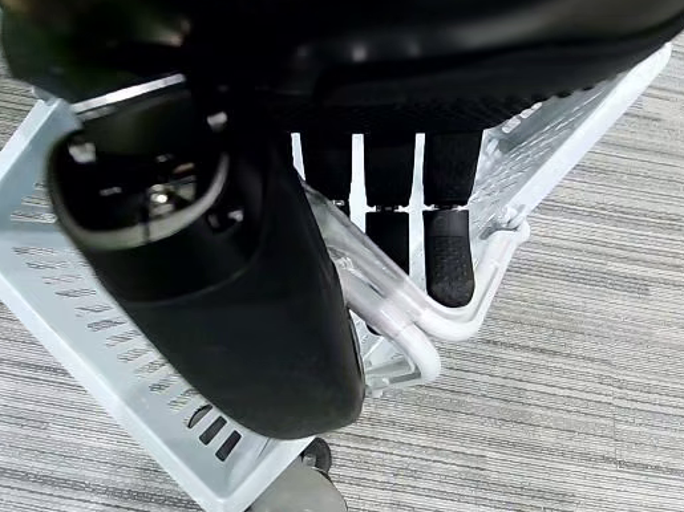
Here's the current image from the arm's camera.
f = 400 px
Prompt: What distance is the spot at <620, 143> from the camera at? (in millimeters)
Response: 734 millimeters.

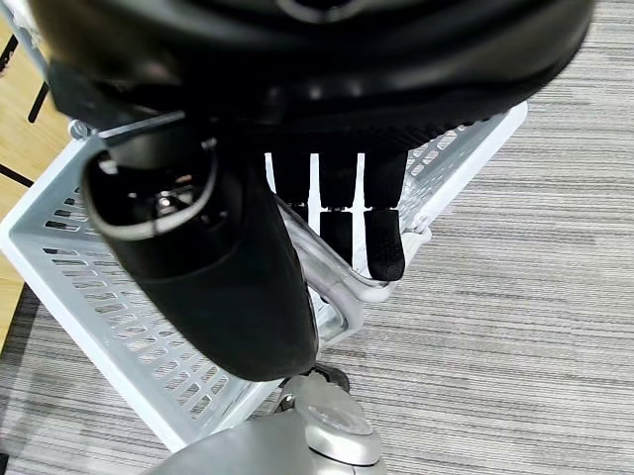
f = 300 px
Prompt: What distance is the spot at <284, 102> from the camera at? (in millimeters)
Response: 52 millimeters.

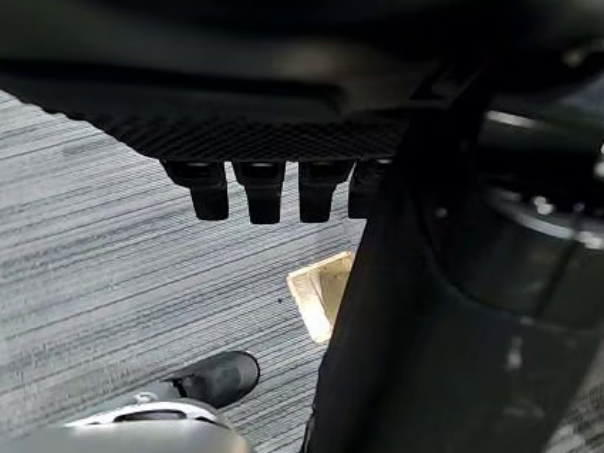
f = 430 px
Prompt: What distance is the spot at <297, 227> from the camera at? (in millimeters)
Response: 641 millimeters.

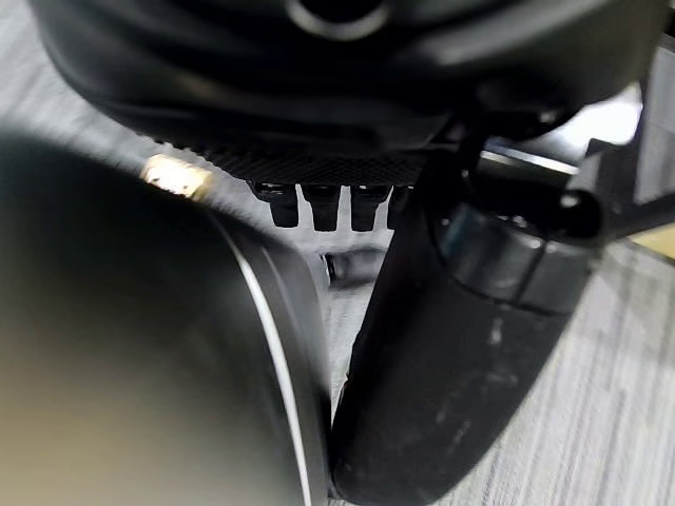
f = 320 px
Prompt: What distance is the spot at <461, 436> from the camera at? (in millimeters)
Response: 66 millimeters.

